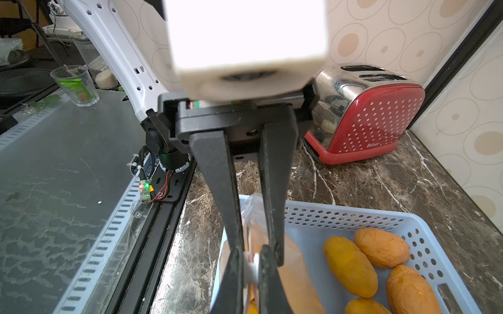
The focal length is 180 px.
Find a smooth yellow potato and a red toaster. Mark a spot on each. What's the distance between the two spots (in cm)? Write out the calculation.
Smooth yellow potato: pixel (351, 268), depth ≈ 26.6 cm
Red toaster: pixel (367, 107), depth ≈ 37.1 cm
Gap across the image ≈ 27.2 cm
Depth gap = 37.1 - 26.6 = 10.5 cm
Distance = sqrt(gap across the image^2 + depth gap^2) = sqrt(27.2^2 + 10.5^2) = 29.2 cm
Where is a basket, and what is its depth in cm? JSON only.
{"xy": [313, 221], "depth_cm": 33.5}
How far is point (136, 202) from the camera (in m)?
0.363
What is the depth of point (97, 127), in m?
0.500
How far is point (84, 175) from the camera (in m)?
0.394
